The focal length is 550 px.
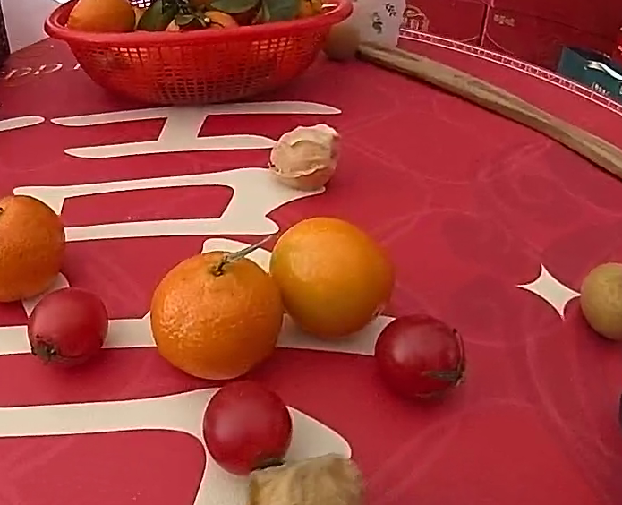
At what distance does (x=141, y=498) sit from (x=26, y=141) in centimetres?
21.1

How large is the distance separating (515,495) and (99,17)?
281 mm

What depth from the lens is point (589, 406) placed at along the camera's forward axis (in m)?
0.155

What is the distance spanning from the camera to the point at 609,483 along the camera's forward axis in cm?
13.4

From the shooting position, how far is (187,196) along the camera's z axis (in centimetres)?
21.8

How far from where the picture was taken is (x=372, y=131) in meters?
0.274

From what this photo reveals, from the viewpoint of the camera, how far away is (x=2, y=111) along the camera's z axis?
28.8 centimetres

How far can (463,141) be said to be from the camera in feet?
0.911

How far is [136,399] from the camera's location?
14.2 cm

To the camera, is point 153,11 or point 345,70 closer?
point 153,11

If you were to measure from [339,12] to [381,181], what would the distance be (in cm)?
10.2

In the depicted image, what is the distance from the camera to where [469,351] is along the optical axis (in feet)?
0.546

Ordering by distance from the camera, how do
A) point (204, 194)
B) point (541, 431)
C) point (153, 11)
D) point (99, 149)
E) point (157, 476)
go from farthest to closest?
point (153, 11), point (99, 149), point (204, 194), point (541, 431), point (157, 476)

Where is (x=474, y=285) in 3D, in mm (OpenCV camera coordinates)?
(58, 10, 191)

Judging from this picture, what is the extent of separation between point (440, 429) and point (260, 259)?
0.276 feet

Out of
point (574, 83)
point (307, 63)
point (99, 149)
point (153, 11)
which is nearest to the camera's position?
point (99, 149)

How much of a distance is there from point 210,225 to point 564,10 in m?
1.381

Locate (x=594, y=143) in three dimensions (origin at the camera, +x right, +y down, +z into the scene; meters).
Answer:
(0.165, -0.073, 0.290)

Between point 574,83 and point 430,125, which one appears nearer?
point 430,125

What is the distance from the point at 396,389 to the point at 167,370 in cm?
6.5

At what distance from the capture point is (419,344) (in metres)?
0.142

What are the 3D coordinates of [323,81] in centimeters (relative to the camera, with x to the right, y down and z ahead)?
(0.9, -10.3, 32.0)

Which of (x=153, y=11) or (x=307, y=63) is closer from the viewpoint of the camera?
(x=153, y=11)
